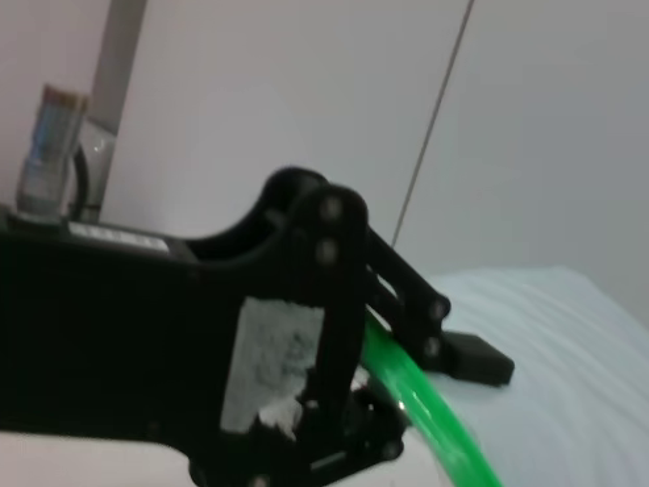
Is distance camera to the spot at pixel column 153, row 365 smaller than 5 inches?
No.
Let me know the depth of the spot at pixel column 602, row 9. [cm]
47.1 centimeters.
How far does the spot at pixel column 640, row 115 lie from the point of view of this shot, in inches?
17.8 inches.
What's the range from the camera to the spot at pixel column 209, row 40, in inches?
30.3 inches.
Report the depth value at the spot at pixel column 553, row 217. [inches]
19.3 inches.
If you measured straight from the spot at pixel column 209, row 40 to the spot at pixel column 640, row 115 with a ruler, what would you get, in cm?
44.4 centimeters.
